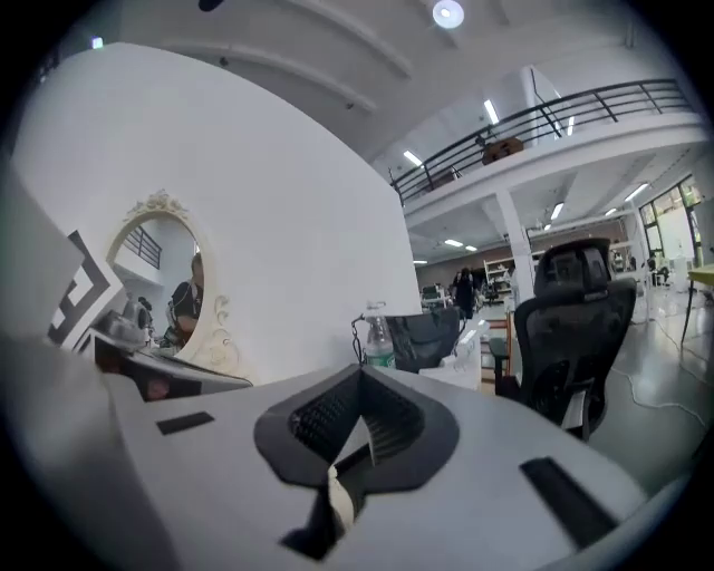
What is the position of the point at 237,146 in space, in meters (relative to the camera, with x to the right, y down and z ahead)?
(-0.640, -0.717, 0.614)

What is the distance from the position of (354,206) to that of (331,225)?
0.277 m

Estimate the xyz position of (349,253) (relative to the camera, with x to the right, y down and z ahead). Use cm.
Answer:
(-6.6, -19.0, 102.1)

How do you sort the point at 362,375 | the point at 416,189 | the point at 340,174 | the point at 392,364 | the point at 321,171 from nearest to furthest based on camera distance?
the point at 362,375
the point at 392,364
the point at 321,171
the point at 340,174
the point at 416,189

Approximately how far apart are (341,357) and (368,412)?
2.820 ft

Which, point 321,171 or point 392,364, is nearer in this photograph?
point 392,364

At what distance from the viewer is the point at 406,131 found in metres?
3.371

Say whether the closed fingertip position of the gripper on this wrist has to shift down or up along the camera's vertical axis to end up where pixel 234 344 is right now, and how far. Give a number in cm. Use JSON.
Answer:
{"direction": "down", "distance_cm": 17.8}

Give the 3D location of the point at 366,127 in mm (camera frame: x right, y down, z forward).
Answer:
(149, -3956, 3357)

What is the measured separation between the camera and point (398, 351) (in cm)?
60.6

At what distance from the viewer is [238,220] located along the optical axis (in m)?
0.619

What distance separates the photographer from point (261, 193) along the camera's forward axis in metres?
0.699

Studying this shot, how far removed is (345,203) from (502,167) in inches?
118.61

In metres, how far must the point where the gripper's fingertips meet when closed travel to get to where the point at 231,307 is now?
0.682

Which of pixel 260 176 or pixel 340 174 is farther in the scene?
pixel 340 174

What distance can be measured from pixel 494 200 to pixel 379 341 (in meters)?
3.657

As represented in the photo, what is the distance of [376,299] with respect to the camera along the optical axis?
1132 mm

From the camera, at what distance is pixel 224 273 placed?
0.567m

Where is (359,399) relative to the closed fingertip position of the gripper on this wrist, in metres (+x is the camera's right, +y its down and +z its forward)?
(0.006, 0.022, -0.009)

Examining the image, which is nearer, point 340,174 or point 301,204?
point 301,204

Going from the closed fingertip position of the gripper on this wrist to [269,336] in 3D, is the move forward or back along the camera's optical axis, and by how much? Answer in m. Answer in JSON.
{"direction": "forward", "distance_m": 0.547}

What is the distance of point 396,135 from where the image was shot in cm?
352.7

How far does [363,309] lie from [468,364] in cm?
64.2

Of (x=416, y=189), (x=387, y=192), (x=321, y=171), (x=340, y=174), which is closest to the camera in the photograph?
(x=321, y=171)

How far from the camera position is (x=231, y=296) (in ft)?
1.888

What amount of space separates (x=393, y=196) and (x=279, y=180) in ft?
3.571

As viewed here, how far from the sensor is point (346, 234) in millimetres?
1025
